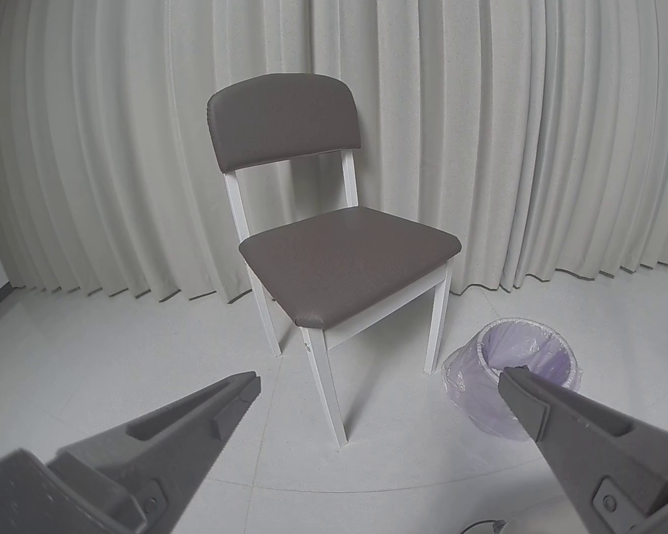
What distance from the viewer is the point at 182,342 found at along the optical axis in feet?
2.999

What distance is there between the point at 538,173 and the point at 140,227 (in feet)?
5.172

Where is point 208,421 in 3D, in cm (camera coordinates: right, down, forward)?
(-3.9, 4.7, 7.0)

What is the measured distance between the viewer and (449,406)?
0.612 meters

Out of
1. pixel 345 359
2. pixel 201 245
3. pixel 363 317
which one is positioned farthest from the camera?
pixel 201 245

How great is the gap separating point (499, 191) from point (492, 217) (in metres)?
0.107

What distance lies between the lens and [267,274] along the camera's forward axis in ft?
1.487

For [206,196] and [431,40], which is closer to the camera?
[431,40]

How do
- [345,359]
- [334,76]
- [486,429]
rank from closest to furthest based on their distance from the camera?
1. [486,429]
2. [334,76]
3. [345,359]

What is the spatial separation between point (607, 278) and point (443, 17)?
1424 millimetres

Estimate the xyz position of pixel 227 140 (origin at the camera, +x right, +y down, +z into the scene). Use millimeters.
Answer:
(-234, -264, 505)

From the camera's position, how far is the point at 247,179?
849 millimetres

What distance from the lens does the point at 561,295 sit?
0.883 metres

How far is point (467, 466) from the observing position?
47.0cm

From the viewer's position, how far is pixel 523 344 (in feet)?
1.772

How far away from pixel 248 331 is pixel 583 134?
1.462 meters

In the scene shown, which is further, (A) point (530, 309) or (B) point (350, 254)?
(A) point (530, 309)

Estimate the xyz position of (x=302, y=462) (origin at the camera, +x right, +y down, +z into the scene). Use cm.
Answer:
(-8.7, 46.6, 54.6)

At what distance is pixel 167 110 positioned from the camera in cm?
76.4

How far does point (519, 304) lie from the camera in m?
0.890

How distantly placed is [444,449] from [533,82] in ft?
3.612

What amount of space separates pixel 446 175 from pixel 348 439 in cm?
87.0
